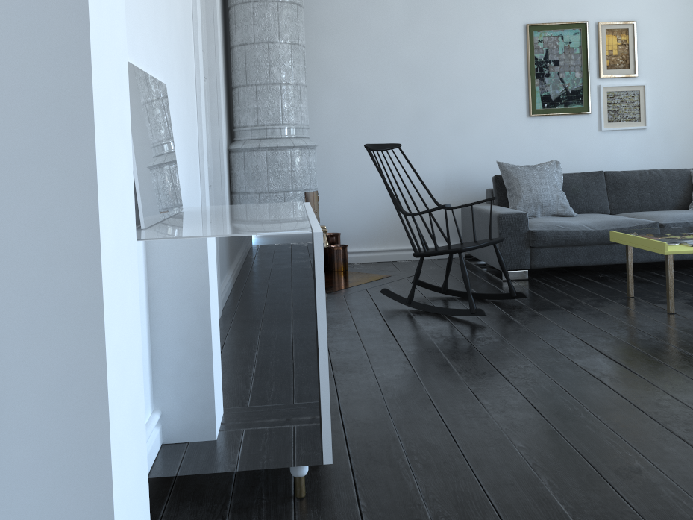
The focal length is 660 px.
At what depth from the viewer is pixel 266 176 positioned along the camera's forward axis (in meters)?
4.92

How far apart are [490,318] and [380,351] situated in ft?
2.73

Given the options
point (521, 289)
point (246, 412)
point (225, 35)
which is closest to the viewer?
point (246, 412)

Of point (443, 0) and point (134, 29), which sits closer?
point (134, 29)

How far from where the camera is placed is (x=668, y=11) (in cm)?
567

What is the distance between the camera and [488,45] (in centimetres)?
558

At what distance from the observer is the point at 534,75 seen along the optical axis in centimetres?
565

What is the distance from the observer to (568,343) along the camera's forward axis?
319 cm

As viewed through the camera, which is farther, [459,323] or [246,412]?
[459,323]

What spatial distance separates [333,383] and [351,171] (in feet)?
10.3

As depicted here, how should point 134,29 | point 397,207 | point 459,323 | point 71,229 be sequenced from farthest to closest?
point 397,207
point 459,323
point 134,29
point 71,229

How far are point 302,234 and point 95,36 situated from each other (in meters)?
0.85

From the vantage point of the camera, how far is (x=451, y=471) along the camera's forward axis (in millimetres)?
2003

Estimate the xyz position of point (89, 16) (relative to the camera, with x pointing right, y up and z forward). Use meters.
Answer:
(-0.38, 0.35, 0.92)

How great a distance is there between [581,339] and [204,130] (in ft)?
7.19

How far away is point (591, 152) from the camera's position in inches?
228

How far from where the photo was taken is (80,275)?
3.20 ft

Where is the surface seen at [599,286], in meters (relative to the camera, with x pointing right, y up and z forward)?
(1.67, -0.17, 4.40)

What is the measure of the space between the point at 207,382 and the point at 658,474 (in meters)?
1.27

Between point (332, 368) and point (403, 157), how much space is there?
304cm

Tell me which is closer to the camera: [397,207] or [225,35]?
[397,207]

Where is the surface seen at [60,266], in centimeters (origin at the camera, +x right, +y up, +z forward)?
(-42, -1, 97)

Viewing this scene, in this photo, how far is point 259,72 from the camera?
486 cm
